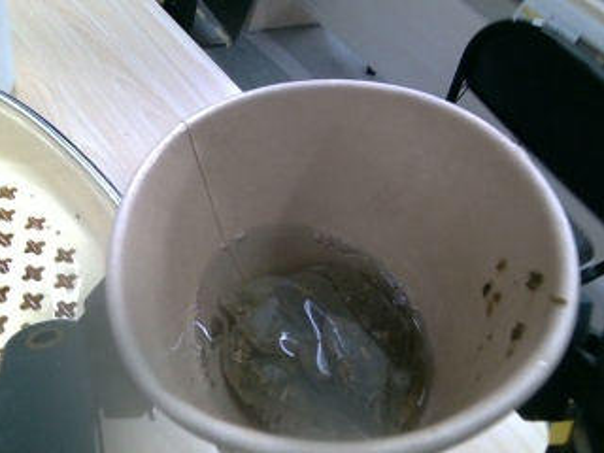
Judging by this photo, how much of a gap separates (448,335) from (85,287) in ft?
0.405

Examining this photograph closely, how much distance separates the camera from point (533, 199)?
0.078 meters

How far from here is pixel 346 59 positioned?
2.045 m

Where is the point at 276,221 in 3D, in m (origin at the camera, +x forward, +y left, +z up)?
(0.133, 0.008, 0.002)

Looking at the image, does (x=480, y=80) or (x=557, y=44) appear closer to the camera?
(x=557, y=44)

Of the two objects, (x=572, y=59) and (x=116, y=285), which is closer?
(x=116, y=285)

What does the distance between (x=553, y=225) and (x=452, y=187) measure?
0.027m

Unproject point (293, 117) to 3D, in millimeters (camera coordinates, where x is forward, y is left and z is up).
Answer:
(100, 2, 26)

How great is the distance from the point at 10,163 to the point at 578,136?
76.7 centimetres

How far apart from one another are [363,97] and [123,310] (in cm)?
6.8

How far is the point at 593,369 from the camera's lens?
0.069 m

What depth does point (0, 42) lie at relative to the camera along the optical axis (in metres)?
0.270

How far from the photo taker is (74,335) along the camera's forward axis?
0.064m

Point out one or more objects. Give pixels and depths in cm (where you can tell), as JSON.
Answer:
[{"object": "cup", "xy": [352, 170], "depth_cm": 11.7}, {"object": "wet tea bag", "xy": [314, 348]}]

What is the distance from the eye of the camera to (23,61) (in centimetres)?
34.1

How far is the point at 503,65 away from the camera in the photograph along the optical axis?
736 mm

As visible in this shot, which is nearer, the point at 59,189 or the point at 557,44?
the point at 59,189

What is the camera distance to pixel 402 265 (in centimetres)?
13.2
